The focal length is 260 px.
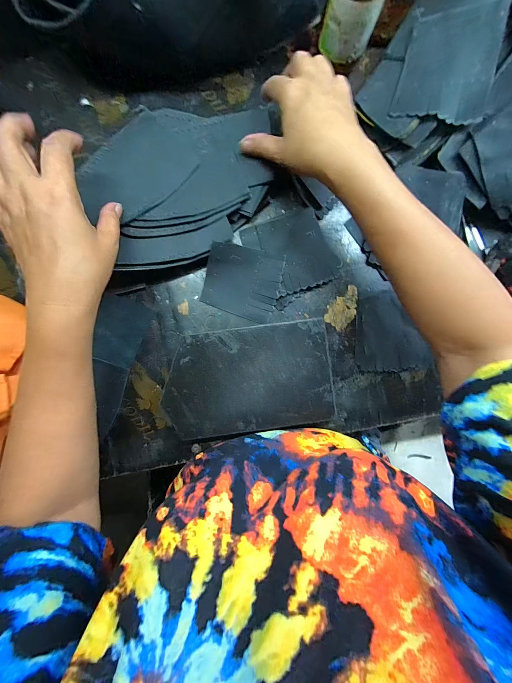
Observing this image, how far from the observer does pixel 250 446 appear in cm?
30.0

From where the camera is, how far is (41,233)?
21.0cm

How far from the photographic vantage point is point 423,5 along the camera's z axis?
0.277m

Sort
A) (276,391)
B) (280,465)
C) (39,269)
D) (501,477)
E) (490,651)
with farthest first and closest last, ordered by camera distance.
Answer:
(276,391) → (280,465) → (39,269) → (501,477) → (490,651)

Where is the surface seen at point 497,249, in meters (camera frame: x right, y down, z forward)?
(0.295, -0.112, 0.319)

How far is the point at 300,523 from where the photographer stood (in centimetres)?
19.7

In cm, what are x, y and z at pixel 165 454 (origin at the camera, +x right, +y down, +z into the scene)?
(-12.1, 15.2, 35.1)

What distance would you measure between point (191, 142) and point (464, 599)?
0.460 m

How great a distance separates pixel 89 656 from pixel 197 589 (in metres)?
0.067

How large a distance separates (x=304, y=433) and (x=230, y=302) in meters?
0.190

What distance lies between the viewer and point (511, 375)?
7.98 inches

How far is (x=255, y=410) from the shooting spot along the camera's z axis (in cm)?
32.7

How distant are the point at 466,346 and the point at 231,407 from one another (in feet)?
0.818

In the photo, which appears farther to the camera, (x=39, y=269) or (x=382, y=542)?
(x=39, y=269)

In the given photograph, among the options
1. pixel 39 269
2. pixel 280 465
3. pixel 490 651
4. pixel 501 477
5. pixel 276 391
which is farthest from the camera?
pixel 276 391

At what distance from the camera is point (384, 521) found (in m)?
0.184

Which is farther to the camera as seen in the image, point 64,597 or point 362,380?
point 362,380

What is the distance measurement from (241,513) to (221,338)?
18.4 cm

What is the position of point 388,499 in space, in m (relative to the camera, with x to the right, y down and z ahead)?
(0.099, 0.118, 0.195)

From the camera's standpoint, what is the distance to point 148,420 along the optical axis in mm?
348

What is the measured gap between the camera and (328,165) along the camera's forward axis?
24.5 centimetres

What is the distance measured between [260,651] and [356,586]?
0.065 meters

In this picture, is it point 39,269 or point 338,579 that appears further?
point 39,269
